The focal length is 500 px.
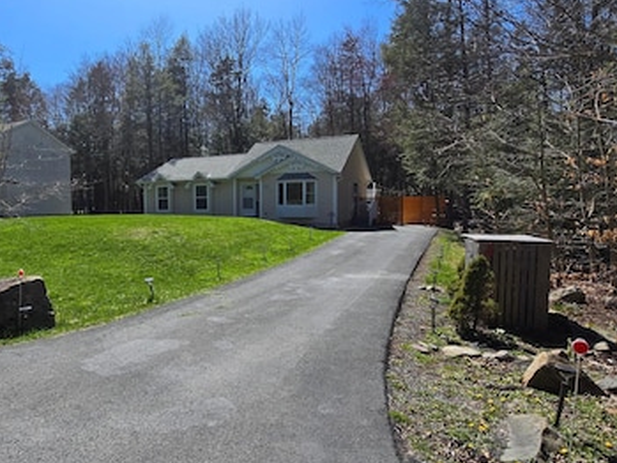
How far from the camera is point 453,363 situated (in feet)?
21.6

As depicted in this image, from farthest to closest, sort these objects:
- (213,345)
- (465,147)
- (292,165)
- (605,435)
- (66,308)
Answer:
(292,165) > (465,147) > (66,308) > (213,345) > (605,435)

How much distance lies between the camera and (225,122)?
4197cm

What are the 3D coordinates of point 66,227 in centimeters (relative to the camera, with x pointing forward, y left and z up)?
(1811, 944, 16)

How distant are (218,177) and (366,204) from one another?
8696mm

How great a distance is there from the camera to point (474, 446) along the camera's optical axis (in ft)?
14.1

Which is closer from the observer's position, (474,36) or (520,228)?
(474,36)

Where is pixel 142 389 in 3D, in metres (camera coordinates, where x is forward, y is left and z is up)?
(4.90, 1.70, -1.62)

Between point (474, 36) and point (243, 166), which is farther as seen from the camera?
point (243, 166)

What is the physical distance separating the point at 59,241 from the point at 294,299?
32.8ft

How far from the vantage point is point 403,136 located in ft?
92.1

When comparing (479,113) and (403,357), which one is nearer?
(403,357)

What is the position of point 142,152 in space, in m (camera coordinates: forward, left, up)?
(40.52, 14.14, 6.69)

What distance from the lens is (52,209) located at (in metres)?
28.4

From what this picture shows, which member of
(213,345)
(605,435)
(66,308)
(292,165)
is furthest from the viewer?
(292,165)

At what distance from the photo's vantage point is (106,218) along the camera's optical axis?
70.9 feet

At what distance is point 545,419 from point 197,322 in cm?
479

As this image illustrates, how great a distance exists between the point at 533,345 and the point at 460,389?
9.45 ft

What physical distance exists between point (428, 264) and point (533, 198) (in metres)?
2.94

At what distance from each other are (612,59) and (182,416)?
474 centimetres

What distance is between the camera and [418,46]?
24.1 meters

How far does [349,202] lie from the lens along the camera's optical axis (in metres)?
28.4

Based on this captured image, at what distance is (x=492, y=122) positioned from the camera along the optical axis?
12.2 m
